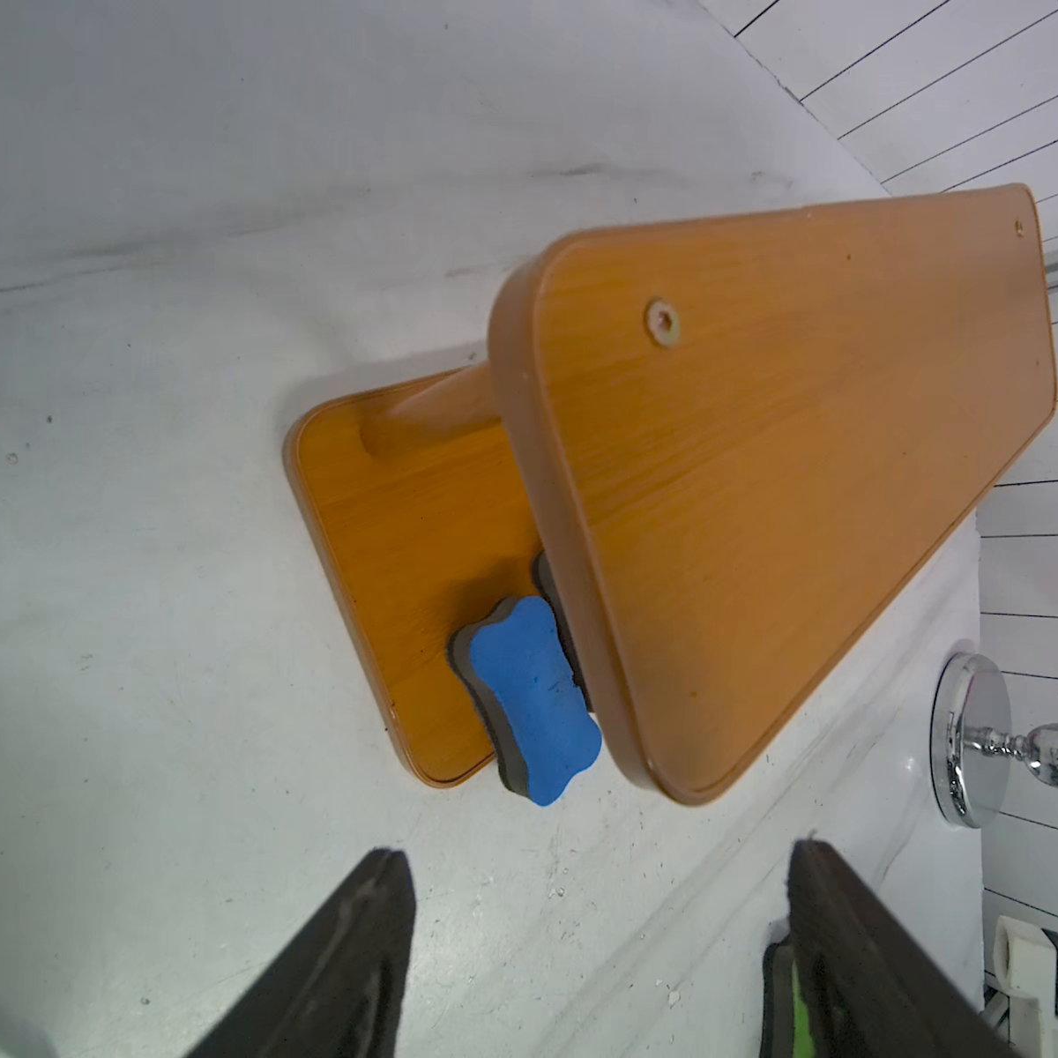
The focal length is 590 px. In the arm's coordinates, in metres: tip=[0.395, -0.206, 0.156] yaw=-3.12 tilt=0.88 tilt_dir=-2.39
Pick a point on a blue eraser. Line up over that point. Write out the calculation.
Blue eraser: pixel (504, 651)
Where the gripper would land: (307, 717)
Offset right in the picture ≈ 0.059 m
Offset up in the picture ≈ 0.018 m
Picture right, in the arm's axes = (cos(yaw), sin(yaw)) = (cos(-3.12), sin(-3.12)) = (-1.000, -0.022)
Picture up, in the arm's axes = (-sin(yaw), cos(yaw)) = (0.022, -1.000)
Move = offset right × picture right + offset up × picture up = 0.059 × (-1.000, -0.022) + 0.018 × (0.022, -1.000) = (-0.059, -0.019) m
New position = tip + move = (0.395, -0.206) + (-0.059, -0.019) = (0.336, -0.225) m
Distance to move = √((-0.059)² + (-0.019)²) = 0.062 m
Lined up to begin with (within 0.02 m)? 0.062 ≥ 0.02, so no
